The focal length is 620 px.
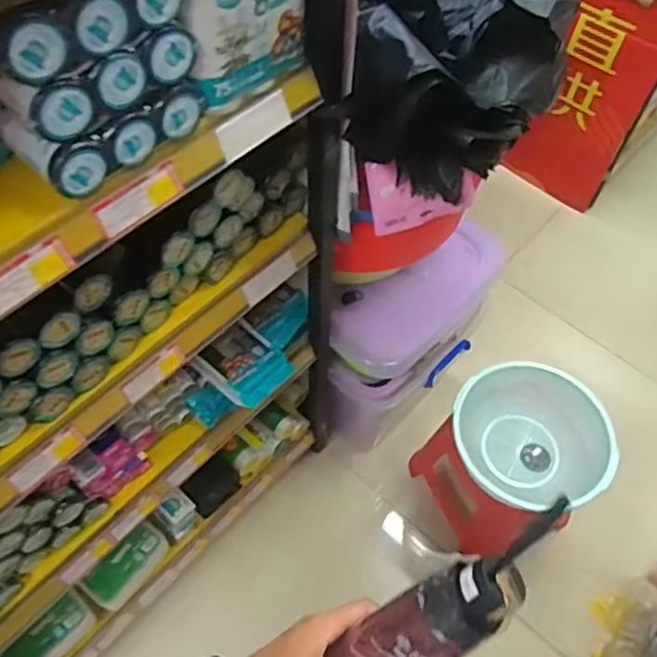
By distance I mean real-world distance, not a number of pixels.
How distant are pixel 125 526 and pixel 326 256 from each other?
21.70 inches

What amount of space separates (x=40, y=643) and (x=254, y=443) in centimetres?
56.7

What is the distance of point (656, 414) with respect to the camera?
5.709 feet

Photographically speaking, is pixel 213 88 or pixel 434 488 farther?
pixel 434 488

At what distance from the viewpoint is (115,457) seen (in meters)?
0.955

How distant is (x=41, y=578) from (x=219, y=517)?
1.720ft

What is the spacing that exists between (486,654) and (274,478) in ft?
2.106

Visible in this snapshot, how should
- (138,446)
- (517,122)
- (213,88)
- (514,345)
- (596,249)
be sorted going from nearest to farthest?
(213,88)
(517,122)
(138,446)
(514,345)
(596,249)

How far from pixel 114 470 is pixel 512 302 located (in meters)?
1.348

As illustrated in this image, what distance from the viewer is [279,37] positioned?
0.626 m

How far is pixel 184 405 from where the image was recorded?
1.060 metres

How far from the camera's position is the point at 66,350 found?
69.6cm

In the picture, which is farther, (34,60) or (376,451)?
(376,451)

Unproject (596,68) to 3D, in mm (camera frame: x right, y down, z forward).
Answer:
(767, -746, 1770)

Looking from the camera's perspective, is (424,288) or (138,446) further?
(424,288)

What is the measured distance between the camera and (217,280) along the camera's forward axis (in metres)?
0.846

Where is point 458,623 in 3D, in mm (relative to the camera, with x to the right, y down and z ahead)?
(87, 196, 411)

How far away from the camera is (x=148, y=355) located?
2.594 ft

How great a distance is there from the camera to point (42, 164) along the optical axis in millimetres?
545

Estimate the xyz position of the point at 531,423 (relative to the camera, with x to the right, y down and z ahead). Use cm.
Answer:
(43.7, 20.5, 133.2)

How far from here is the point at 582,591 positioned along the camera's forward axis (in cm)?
143.6

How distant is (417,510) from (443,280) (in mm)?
672

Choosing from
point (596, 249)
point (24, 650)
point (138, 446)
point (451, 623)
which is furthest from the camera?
point (596, 249)
